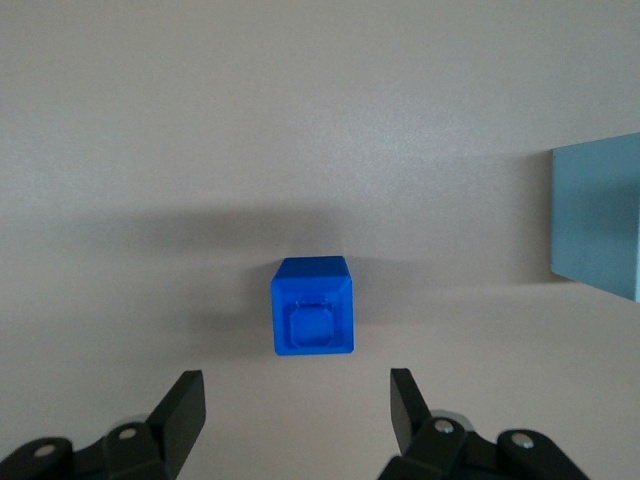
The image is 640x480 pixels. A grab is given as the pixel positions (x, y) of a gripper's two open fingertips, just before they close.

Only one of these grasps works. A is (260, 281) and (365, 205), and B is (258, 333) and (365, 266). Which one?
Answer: B

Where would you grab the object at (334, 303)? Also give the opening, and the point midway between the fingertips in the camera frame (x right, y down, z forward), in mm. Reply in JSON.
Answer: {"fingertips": [[260, 305], [367, 302]], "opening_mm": 68, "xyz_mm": [-6, 40, 242]}

